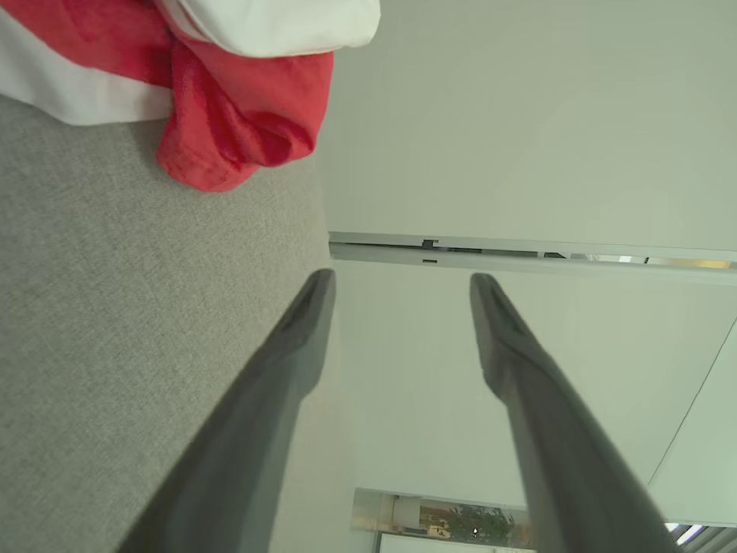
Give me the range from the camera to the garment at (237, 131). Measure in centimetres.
17.9 centimeters

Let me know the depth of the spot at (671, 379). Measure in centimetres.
91.1 centimeters

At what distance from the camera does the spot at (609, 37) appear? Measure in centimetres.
58.5 centimeters

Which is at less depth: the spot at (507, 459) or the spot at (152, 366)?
the spot at (152, 366)

